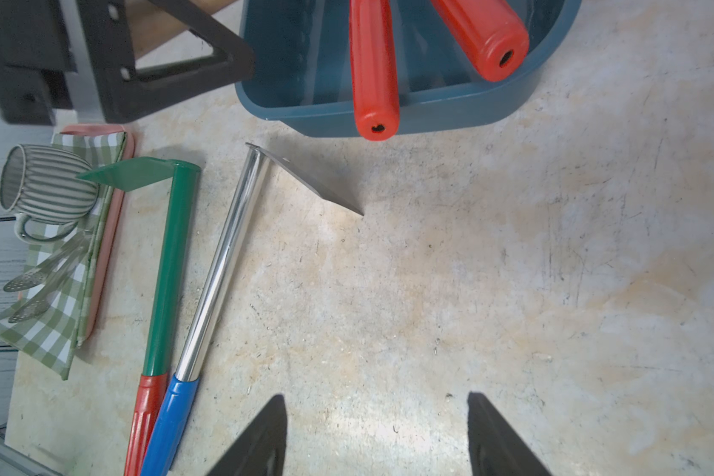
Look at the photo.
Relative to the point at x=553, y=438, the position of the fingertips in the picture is higher.
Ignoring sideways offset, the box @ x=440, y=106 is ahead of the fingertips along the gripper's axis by 12.6 cm.
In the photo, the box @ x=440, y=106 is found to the right of the gripper.
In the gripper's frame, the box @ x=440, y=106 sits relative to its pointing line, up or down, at 7.5 cm up.
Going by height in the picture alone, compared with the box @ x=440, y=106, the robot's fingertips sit lower.
